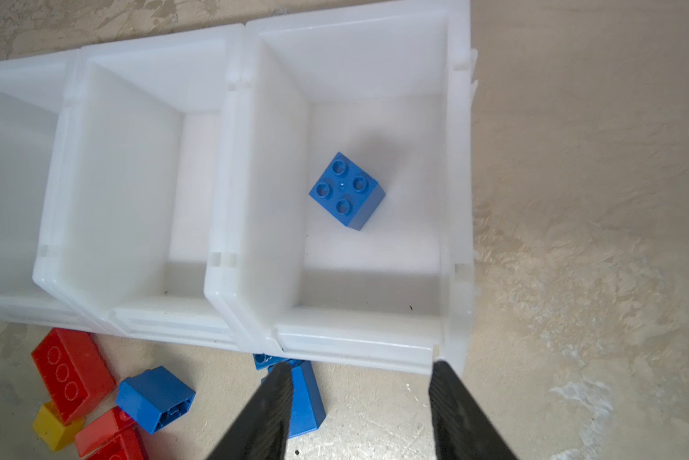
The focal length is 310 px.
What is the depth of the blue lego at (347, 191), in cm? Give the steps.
Real size ≈ 3.0 cm
Edge pixels: (331, 213), (364, 171)
Size in pixels = √((364 − 331)² + (213 − 171)²) = 53 px
Distance = focal length × real size ÷ size in pixels = 310 × 3.0 ÷ 53 = 17.5 cm
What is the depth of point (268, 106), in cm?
17.9
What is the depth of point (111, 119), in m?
0.21
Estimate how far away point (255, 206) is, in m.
0.17
